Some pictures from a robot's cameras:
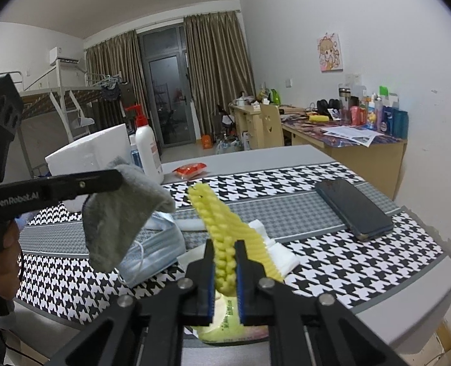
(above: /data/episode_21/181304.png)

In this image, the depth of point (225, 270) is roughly 3.7 inches.
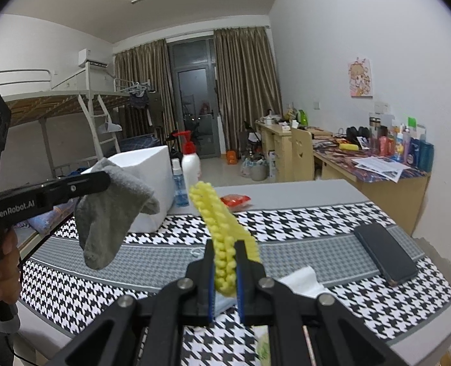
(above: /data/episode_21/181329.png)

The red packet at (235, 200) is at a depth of 18.5 inches.
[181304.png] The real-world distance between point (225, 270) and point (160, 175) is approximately 15.9 inches.
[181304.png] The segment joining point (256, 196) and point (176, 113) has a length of 153.2 inches.
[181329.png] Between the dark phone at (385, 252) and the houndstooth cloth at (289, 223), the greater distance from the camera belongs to the houndstooth cloth.
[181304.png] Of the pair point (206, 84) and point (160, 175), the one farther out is point (206, 84).
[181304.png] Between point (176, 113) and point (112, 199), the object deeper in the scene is point (176, 113).
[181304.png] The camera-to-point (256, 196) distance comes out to 14.0 inches.
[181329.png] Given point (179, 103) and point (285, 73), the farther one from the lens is point (179, 103).
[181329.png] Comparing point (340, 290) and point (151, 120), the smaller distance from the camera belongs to point (340, 290).
